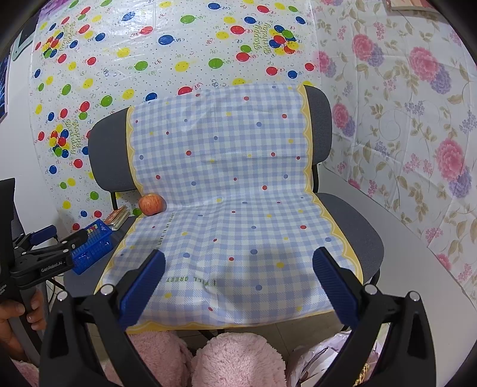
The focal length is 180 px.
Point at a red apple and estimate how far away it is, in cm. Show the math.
Location: (151, 203)
Opposite edges: (148, 193), (155, 214)
Apparent size = √((155 - 148)² + (214 - 193)²) = 22 px
Real size ≈ 6.7 cm
Depth = focal length · real size / apparent size = 180 · 6.7 / 22 = 54.8 cm
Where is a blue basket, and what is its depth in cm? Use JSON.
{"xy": [98, 245], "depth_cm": 35.9}
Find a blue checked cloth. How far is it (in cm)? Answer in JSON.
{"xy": [241, 229], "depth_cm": 43.4}
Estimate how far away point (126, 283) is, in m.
0.069
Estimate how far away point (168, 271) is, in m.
0.327
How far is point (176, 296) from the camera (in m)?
0.274
